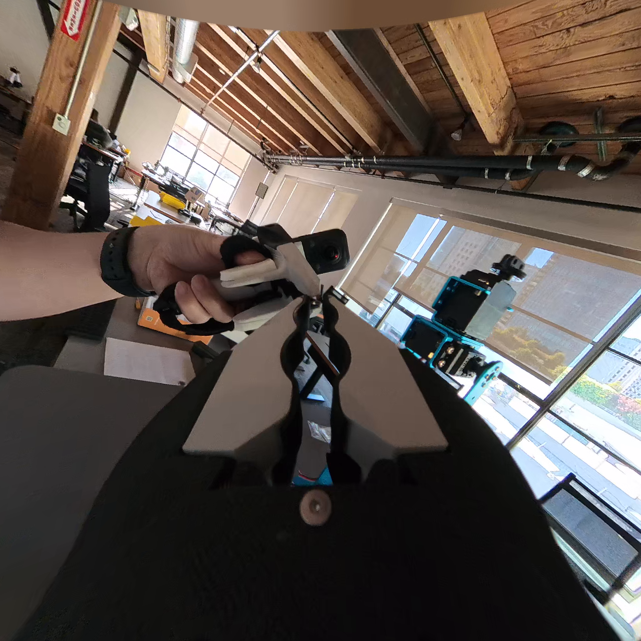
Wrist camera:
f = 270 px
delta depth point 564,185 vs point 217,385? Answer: Approx. 288 cm.
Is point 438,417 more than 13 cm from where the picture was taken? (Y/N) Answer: N.
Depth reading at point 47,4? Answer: Approx. 461 cm.
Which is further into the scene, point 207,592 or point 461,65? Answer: Point 461,65.
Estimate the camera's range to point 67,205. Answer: Approx. 323 cm.
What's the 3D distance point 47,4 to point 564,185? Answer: Approx. 851 cm.
